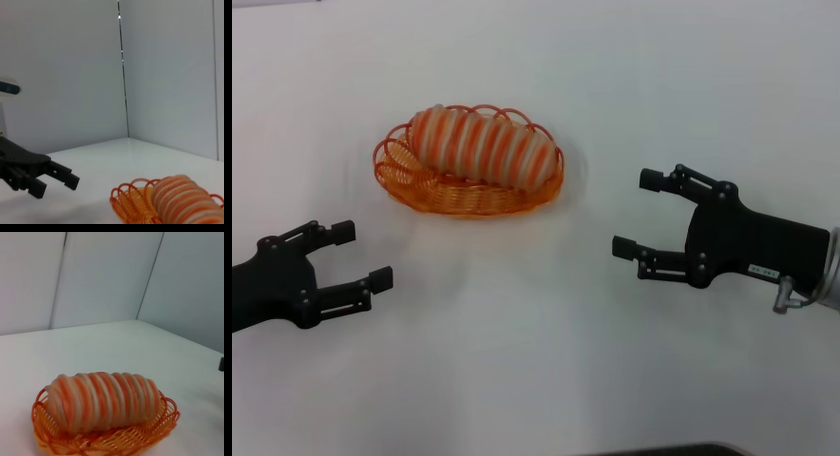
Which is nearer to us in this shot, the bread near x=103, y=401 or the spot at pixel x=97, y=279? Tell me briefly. The bread near x=103, y=401 is in front.
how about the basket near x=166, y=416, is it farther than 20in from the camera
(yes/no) no
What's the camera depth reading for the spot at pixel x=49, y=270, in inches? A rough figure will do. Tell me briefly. Its depth is about 21in.
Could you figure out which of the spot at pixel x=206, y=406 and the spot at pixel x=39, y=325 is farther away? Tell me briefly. The spot at pixel x=39, y=325 is the farther one.
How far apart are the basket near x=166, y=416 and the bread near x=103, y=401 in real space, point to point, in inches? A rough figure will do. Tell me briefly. Approximately 4in.
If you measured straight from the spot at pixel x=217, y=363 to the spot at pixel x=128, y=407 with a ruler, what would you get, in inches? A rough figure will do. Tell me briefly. Approximately 18in.
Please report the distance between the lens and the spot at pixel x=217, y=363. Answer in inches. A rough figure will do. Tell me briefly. Roughly 28in.
